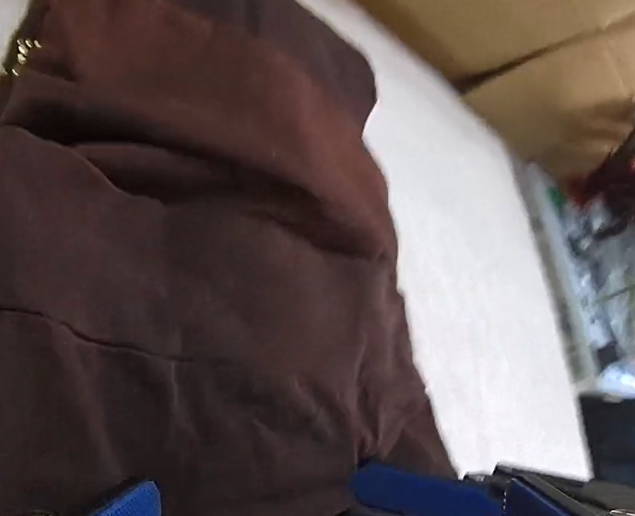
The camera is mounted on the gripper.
Seen from the camera, the spot at pixel 531,34 lies further off than the spot at pixel 414,155 by about 69 millimetres.
Between the spot at pixel 315,307 and the spot at pixel 515,255, the lens is nearest to the spot at pixel 315,307.
From where the picture was taken, the spot at pixel 408,404 is about 229 millimetres away.
The distance from the camera to the spot at pixel 560,374 is 460 millimetres.
The spot at pixel 613,102 appears at a camera distance of 546 millimetres.
The distance separating the spot at pixel 408,404 and the spot at pixel 414,155 is roughly 212 millimetres.
A string stretched from the spot at pixel 531,34 to the spot at pixel 613,102 would measure 165 millimetres.
